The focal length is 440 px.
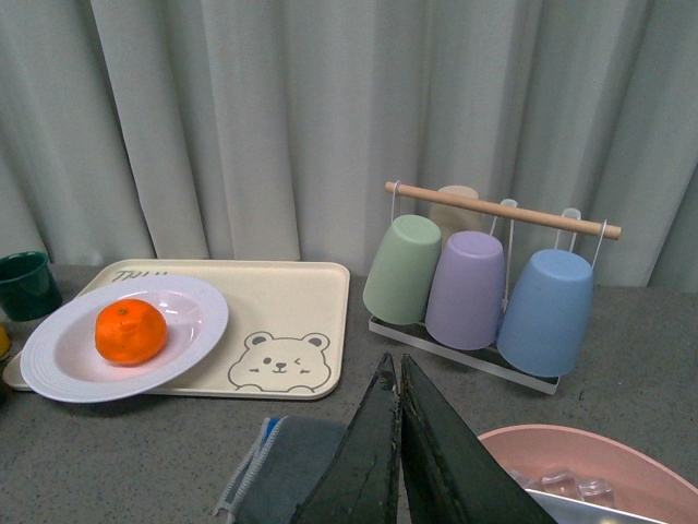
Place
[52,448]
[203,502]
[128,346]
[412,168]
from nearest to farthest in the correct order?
[203,502] → [52,448] → [128,346] → [412,168]

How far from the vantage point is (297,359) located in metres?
0.513

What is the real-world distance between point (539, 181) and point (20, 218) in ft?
2.571

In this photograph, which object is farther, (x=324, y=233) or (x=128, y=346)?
(x=324, y=233)

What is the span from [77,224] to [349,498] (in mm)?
761

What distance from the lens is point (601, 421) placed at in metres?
0.437

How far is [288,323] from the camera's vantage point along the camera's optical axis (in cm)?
57.3

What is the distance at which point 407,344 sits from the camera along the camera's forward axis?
1.769ft

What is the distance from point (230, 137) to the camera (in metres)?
0.559

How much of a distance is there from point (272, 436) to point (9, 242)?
22.81 inches

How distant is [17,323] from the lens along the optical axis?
23.11 inches

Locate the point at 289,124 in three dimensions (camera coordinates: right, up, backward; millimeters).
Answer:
(-82, 195, -593)

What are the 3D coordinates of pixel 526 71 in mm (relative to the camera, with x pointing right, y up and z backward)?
(226, 250, -551)

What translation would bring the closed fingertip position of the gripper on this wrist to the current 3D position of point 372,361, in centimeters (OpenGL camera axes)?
(1.9, -8.9, -41.3)

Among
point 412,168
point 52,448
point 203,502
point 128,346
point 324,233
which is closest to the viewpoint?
point 203,502

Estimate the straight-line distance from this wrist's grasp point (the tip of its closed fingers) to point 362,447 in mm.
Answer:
31

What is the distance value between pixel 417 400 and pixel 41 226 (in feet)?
2.638

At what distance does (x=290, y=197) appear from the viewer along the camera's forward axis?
62.6cm

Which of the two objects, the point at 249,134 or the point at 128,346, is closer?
the point at 128,346

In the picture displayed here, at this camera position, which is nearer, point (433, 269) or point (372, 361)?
point (433, 269)

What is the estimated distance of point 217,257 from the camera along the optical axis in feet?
2.308

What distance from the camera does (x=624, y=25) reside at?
488mm

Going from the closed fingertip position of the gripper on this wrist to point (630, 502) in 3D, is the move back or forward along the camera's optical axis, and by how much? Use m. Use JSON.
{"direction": "forward", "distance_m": 0.195}

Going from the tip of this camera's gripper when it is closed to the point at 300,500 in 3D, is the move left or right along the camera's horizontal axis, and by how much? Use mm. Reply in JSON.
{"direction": "left", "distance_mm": 47}

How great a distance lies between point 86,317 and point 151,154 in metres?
0.225

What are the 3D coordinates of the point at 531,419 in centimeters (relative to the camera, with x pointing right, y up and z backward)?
(18.6, -15.6, -44.1)

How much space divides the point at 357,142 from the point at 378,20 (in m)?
0.143
